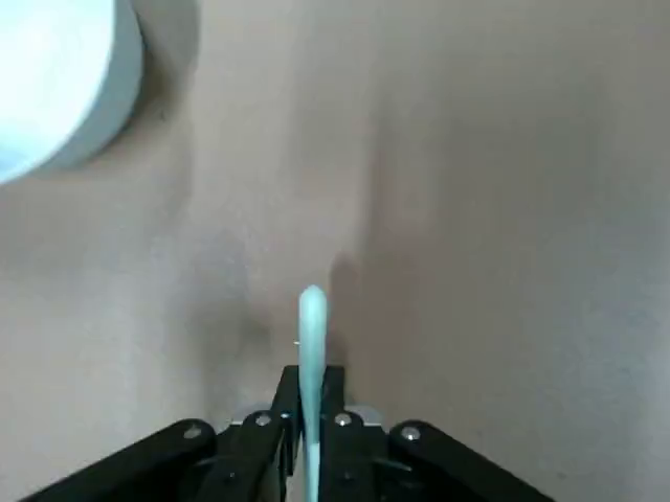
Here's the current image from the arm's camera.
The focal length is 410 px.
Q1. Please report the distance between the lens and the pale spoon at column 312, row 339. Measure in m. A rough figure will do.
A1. Looks like 0.14 m.

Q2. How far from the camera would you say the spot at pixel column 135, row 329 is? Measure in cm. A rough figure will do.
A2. Somewhere near 18 cm.

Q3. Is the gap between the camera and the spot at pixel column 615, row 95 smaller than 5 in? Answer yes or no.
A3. no

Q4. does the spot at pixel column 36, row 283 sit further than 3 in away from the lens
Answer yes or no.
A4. yes

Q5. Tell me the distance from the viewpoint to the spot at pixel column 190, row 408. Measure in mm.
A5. Roughly 181 mm from the viewpoint.

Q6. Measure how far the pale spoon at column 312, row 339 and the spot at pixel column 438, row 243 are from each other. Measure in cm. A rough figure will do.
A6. About 7 cm.

